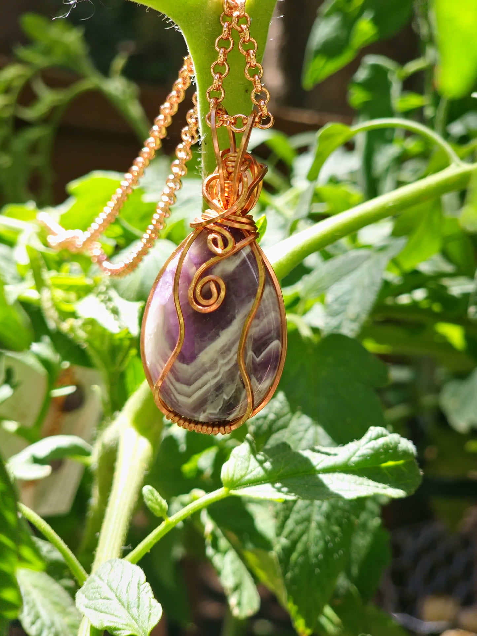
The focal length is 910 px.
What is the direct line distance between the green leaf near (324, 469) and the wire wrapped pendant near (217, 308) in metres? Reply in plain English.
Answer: Roughly 0.033 meters in a straight line.
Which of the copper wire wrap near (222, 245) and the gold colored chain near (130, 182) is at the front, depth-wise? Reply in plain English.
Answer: That's the copper wire wrap.
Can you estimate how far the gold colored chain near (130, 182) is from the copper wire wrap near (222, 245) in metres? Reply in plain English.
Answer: Approximately 0.043 meters.
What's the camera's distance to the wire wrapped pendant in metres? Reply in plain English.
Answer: The depth is 0.161 meters.
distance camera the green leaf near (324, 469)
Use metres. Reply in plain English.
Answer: Its depth is about 0.154 meters.
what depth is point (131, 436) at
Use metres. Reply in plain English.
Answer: 0.174 meters, roughly.
